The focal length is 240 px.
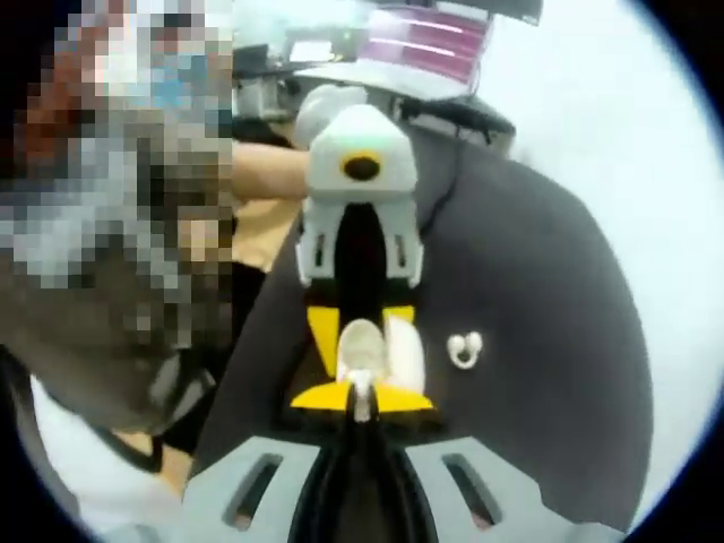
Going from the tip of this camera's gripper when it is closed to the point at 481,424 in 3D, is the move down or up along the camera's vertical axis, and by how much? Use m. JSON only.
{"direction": "down", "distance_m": 0.062}

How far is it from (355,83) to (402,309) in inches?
18.62

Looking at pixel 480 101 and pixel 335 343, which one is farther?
pixel 480 101

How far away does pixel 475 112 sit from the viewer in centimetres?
88.8

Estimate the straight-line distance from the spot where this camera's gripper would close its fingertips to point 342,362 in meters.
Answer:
0.024

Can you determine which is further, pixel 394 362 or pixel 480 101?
pixel 480 101

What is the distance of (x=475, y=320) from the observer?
7.77 inches

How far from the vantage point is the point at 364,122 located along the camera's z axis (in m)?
0.120

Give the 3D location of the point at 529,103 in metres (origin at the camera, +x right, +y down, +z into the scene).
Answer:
(0.820, -0.828, 0.726)

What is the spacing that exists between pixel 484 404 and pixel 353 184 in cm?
19.2

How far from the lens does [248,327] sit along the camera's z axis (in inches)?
6.72

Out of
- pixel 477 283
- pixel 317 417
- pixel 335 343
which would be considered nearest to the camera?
pixel 317 417

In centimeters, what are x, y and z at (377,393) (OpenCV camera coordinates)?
(0.7, 5.3, 9.6)

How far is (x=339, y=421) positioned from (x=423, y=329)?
13.1cm

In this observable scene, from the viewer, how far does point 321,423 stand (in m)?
0.067

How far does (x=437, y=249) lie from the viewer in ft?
0.797

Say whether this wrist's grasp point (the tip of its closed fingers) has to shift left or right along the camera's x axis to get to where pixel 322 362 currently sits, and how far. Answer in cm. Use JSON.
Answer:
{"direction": "left", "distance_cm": 3.9}

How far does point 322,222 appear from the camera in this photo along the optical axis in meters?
0.171

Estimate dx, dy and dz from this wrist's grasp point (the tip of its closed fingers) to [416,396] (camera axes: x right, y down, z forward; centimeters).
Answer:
(1.2, -0.4, -3.9)

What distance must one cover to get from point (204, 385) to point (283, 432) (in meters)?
0.299

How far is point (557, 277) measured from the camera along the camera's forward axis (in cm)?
24.8

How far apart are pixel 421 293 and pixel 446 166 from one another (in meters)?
0.275

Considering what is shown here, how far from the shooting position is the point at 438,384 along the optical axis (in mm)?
161

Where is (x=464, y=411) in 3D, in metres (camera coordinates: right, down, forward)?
(0.078, 0.105, 0.148)

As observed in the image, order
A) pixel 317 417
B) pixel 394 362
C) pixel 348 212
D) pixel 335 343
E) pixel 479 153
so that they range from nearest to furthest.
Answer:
1. pixel 317 417
2. pixel 394 362
3. pixel 335 343
4. pixel 348 212
5. pixel 479 153
